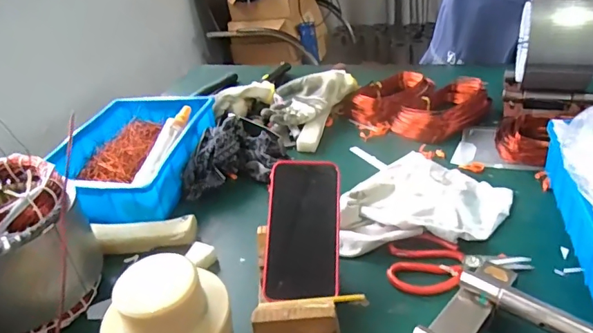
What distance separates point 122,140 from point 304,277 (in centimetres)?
41.5

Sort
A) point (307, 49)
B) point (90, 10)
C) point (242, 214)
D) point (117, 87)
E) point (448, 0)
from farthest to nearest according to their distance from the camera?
point (307, 49) > point (117, 87) > point (90, 10) > point (448, 0) > point (242, 214)

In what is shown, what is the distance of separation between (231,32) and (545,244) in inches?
56.73

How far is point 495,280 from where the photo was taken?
1.612ft

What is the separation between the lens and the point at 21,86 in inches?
49.35

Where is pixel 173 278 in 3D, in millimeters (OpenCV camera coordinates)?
(-104, 94, 401)

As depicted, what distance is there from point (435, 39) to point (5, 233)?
94.9cm

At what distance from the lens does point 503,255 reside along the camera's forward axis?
22.04 inches

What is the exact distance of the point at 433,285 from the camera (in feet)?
1.751

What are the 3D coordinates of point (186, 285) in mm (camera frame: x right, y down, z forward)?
(-92, 101, 400)

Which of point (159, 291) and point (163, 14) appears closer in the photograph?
point (159, 291)

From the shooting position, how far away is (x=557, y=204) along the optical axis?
600 mm

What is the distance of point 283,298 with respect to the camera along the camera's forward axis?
0.501 meters

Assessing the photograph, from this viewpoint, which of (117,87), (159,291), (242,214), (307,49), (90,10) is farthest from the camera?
(307,49)

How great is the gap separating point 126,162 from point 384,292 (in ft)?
1.433

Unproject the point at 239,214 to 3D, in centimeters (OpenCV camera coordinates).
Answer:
(-8.2, 6.9, 68.4)

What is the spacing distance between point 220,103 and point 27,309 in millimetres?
490

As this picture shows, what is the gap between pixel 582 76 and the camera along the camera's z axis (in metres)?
0.735

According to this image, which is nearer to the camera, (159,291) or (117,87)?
(159,291)

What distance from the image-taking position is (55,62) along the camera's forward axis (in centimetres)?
134.1

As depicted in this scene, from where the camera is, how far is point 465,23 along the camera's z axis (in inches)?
41.06

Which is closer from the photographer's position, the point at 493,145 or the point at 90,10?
the point at 493,145

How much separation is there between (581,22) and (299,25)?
118.4cm
